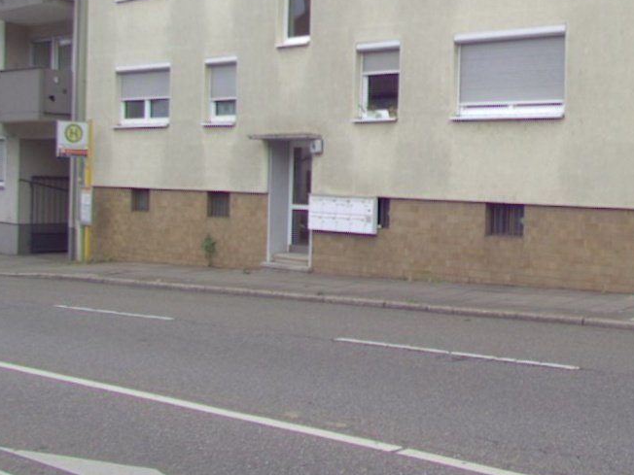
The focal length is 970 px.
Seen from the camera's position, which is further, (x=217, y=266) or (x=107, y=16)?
(x=107, y=16)

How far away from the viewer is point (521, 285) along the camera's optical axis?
49.5 feet

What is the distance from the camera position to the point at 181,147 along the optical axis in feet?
71.2

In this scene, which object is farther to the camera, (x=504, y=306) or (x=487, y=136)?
(x=487, y=136)

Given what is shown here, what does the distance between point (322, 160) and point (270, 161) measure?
5.10ft

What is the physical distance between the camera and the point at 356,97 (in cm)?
1773

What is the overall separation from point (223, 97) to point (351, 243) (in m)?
4.89

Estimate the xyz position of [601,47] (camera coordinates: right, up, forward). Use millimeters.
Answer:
(4203, 2741, 13833)

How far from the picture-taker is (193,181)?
2130cm

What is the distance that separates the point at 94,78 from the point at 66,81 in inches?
38.6

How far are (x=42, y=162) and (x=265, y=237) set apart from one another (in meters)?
10.3

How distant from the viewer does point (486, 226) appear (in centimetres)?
1564

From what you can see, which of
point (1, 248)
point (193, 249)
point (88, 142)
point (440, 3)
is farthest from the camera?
point (1, 248)

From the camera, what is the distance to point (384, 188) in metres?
17.2

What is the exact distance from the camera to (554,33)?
14446 mm

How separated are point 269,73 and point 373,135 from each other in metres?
3.18

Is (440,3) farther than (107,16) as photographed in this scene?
No

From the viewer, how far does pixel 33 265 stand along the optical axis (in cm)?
2569

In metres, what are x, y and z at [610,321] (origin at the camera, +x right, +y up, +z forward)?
(3.58, -1.00, 11.56)

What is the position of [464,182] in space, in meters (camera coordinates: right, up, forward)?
(2.44, 0.89, 15.84)

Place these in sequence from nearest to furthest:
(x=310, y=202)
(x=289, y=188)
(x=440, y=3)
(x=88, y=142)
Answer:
(x=440, y=3) → (x=310, y=202) → (x=289, y=188) → (x=88, y=142)

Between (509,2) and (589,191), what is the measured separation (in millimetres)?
3322

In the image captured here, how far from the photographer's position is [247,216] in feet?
66.1
